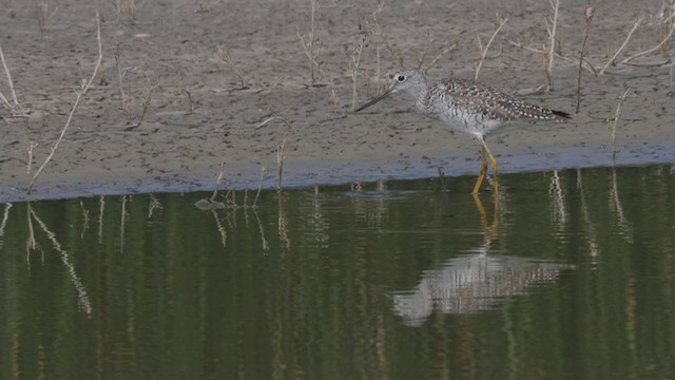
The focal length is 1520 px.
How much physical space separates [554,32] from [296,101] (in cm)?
266

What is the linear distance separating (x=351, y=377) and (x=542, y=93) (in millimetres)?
9172

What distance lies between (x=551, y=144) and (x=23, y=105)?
5090 millimetres

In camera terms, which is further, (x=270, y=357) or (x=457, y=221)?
(x=457, y=221)

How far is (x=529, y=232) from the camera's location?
10.5m

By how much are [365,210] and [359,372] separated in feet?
15.2

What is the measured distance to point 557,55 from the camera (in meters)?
15.7

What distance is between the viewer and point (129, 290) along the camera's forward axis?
29.1ft

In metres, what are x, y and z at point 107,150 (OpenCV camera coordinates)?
(-2.08, -0.36, 13.78)

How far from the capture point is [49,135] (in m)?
13.9

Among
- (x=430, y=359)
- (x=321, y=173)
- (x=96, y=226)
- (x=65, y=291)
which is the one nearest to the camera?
(x=430, y=359)

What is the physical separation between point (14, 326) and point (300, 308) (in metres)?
1.53

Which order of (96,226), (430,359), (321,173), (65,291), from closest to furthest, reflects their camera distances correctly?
(430,359) → (65,291) → (96,226) → (321,173)

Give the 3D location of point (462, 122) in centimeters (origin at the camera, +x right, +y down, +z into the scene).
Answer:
(105, -56, 1285)

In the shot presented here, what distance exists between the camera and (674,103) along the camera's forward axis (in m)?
15.5

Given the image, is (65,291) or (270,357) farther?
(65,291)

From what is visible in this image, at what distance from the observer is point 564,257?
9586 mm

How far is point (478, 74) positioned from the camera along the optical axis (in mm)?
15672

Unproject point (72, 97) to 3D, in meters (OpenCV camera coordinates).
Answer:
(-2.62, -0.91, 15.05)

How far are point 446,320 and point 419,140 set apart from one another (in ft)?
21.3

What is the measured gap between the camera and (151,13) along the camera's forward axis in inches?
722

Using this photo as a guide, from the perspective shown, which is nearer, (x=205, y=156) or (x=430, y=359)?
(x=430, y=359)

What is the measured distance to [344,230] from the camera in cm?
1069
